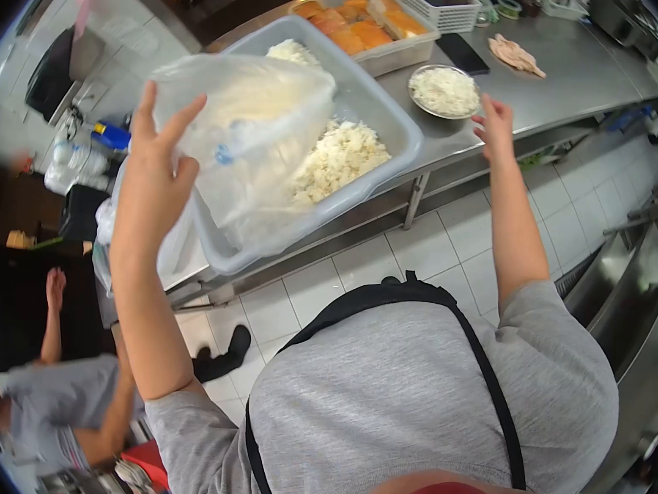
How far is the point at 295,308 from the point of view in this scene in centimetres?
138.3

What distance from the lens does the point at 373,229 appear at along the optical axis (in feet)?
4.057

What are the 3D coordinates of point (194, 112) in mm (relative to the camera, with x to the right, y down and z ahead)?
(-117, -116, 182)

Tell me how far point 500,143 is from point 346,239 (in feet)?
3.386

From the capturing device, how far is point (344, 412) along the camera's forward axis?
0.160 metres

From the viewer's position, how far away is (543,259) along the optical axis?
25.0 cm

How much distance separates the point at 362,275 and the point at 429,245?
0.372 metres

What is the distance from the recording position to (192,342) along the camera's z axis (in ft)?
4.844

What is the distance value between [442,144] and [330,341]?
416mm

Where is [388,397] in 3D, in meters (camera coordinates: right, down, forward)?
(0.041, 0.107, 0.159)

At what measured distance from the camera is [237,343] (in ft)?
4.693

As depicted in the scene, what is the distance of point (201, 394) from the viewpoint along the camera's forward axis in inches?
9.48

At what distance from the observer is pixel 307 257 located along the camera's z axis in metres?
1.368

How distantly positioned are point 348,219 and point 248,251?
526mm

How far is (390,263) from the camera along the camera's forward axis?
127.0cm

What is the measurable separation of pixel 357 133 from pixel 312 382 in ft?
1.377

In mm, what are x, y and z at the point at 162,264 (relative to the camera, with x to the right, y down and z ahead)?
(-420, 41, 557)
